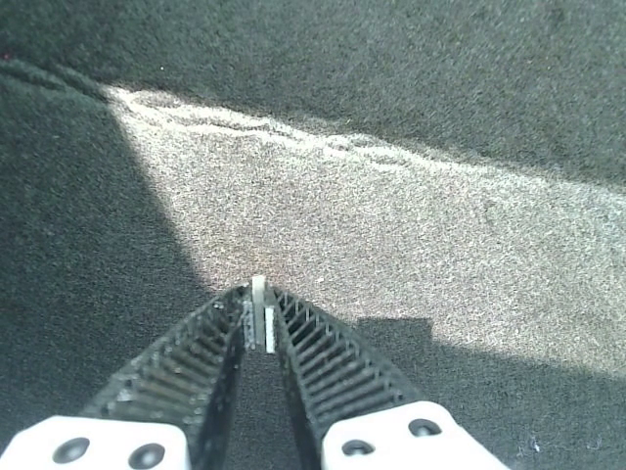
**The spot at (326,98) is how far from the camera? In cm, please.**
Close to 18.2 centimetres.

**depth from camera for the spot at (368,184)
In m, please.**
Roughly 0.192 metres from the viewpoint.

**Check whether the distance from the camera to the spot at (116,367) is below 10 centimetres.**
No

